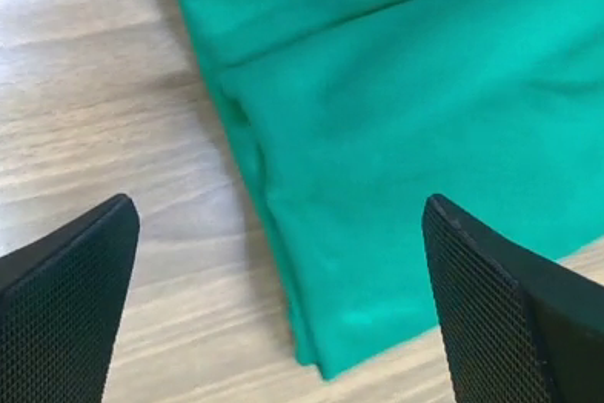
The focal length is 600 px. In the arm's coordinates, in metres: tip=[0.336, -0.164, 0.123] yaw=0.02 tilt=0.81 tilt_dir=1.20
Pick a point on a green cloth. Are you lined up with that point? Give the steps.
Green cloth: pixel (487, 45)
Where the gripper would land, going straight down: (192, 145)
Offset right in the image ≈ 0.125 m
Offset up in the image ≈ 0.040 m
Image right, in the arm's axes = (cos(yaw), sin(yaw)) = (cos(0.02), sin(0.02)) = (1.000, 0.020)
Image up, in the arm's axes = (-sin(yaw), cos(yaw)) = (-0.020, 1.000)
Move = offset right * image right + offset up * image up = 0.125 * (1.000, 0.020) + 0.040 * (-0.020, 1.000) = (0.124, 0.043) m
New position = tip + move = (0.336, -0.164) + (0.124, 0.043) = (0.460, -0.121) m
Distance to move = sqrt(0.124^2 + 0.043^2) = 0.131 m
Lined up (within 0.02 m)? 0.131 >= 0.02, so no
